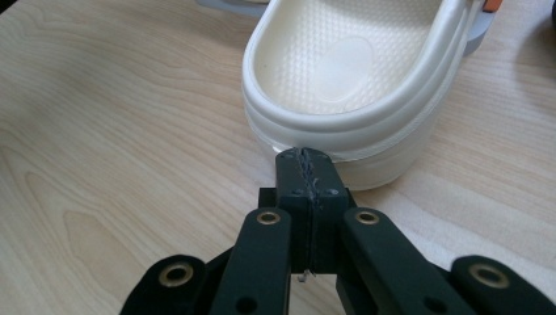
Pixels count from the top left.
[request] ok so the surface at (119, 13) and the cream clog @ (354, 79), which one is further away from the camera in this shot
[reply] the surface at (119, 13)
[request] Give the depth of the surface at (47, 118) relative to the camera.
[reply] 23.3 cm
[request] Say which is nearer to the lens: the surface at (194, 160) or the surface at (342, 59).
[reply] the surface at (342, 59)
[request] How much distance separates the camera from the surface at (468, 135)?
[reply] 14.5 cm
[request] What's the distance to the surface at (165, 246) from the camera position?
[reply] 15.7 cm
[request] What's the depth to the surface at (235, 223)?
[reply] 15.3 cm
